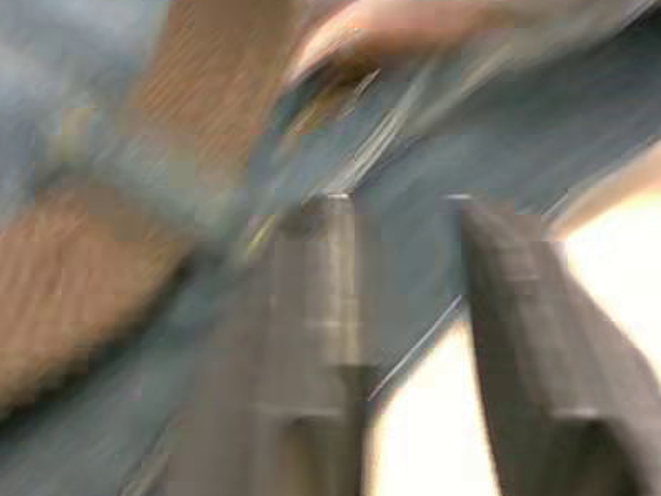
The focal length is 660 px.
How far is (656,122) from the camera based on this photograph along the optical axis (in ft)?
0.570

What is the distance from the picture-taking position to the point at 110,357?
4.28 inches

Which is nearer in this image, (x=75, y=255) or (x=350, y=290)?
(x=350, y=290)

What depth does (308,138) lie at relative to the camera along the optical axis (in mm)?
139

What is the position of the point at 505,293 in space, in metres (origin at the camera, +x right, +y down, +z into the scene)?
(0.018, 0.005, 0.068)

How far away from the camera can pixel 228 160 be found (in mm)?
129

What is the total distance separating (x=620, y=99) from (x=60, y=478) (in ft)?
0.520

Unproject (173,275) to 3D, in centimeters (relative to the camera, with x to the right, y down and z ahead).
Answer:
(-2.7, 0.5, 11.6)

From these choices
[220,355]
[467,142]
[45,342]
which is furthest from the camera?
[467,142]

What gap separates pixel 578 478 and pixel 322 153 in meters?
0.091

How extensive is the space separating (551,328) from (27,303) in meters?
0.081

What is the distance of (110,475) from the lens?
0.098 meters

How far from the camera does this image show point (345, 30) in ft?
0.500

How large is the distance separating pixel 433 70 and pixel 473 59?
1.3 centimetres

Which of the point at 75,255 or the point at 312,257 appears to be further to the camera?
the point at 75,255

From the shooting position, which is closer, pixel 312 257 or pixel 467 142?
pixel 312 257

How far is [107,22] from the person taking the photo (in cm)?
18.0

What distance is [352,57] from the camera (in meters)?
0.153

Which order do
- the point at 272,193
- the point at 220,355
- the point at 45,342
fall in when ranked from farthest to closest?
the point at 272,193 → the point at 45,342 → the point at 220,355

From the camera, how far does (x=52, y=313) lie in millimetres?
106

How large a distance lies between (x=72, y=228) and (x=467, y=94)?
0.098 meters

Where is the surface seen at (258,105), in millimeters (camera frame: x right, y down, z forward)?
(-15, -30, 136)

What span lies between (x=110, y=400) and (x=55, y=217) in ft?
0.111
